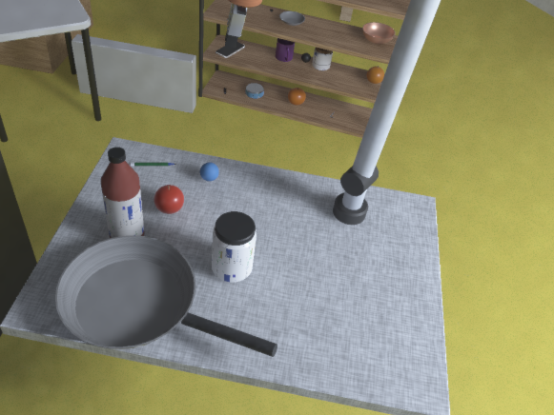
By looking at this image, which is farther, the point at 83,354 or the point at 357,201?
the point at 83,354

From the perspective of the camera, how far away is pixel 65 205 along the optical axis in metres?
1.988

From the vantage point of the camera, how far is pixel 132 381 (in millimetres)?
1560

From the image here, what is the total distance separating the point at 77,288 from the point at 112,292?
63 millimetres

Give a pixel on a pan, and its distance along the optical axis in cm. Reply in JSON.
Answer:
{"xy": [135, 296], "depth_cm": 99.9}

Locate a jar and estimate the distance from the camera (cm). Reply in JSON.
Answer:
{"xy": [233, 247], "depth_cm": 97.2}

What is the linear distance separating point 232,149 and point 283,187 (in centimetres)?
109.4

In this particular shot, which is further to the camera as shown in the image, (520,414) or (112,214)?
(520,414)

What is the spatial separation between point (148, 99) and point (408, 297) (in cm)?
171.7

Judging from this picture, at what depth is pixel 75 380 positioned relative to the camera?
5.063ft

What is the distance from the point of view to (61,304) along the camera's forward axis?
36.79 inches

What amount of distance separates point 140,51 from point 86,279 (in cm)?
149.3

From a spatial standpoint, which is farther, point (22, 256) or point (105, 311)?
point (22, 256)

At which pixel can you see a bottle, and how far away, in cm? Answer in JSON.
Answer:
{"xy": [121, 196], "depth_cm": 97.8}

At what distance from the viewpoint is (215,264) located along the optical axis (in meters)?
1.025

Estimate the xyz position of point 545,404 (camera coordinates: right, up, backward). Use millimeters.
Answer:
(803, -588, -1658)

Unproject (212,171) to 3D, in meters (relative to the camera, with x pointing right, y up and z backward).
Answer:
(-0.143, 0.079, -1.205)

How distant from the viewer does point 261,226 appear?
115.8cm

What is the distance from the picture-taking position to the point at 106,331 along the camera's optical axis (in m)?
0.944

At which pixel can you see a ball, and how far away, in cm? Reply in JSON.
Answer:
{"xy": [209, 171], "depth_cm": 120.3}

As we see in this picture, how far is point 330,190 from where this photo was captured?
4.121 ft
